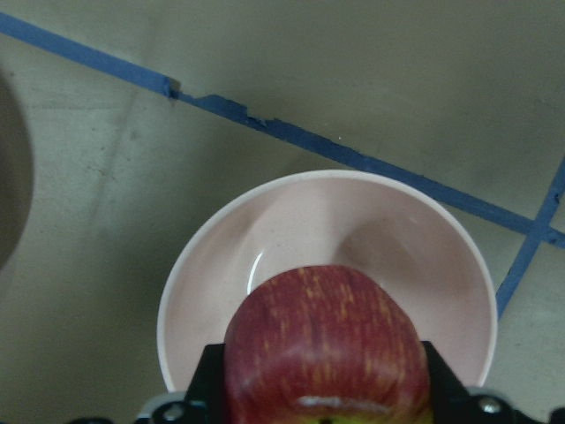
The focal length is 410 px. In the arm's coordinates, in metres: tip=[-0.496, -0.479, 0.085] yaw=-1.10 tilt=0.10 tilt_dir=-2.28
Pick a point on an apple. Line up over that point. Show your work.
Apple: pixel (322, 351)
Where the gripper would land: (300, 280)
Offset right in the picture ≈ -0.002 m
Offset up in the picture ≈ 0.022 m, after correcting for the viewing angle (in raw pixels, the point is below the landing spot)
Picture right, in the arm's axes = (cos(yaw), sin(yaw)) = (cos(-1.10), sin(-1.10)) = (0.454, -0.891)
Picture up, in the arm's axes = (-sin(yaw), cos(yaw)) = (0.891, 0.454)
Move = offset right × picture right + offset up × picture up = -0.002 × (0.454, -0.891) + 0.022 × (0.891, 0.454) = (0.019, 0.012) m
Target = tip + move = (-0.496, -0.479) + (0.019, 0.012) = (-0.477, -0.467) m
Length of the move = √(0.019² + 0.012²) = 0.022 m
Lined up to begin with (within 0.02 m)? 0.022 ≥ 0.02, so no
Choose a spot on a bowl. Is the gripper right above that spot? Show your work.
Bowl: pixel (365, 221)
Where the gripper would land: (300, 280)
Offset right in the picture ≈ 0.037 m
Offset up in the picture ≈ 0.038 m
Picture right, in the arm's axes = (cos(yaw), sin(yaw)) = (cos(-1.10), sin(-1.10)) = (0.454, -0.891)
Picture up, in the arm's axes = (-sin(yaw), cos(yaw)) = (0.891, 0.454)
Move = offset right × picture right + offset up × picture up = 0.037 × (0.454, -0.891) + 0.038 × (0.891, 0.454) = (0.051, -0.016) m
Target = tip + move = (-0.496, -0.479) + (0.051, -0.016) = (-0.445, -0.495) m
Length of the move = √(0.051² + (-0.016)²) = 0.053 m
Lined up (within 0.02 m)? 0.053 ≥ 0.02, so no
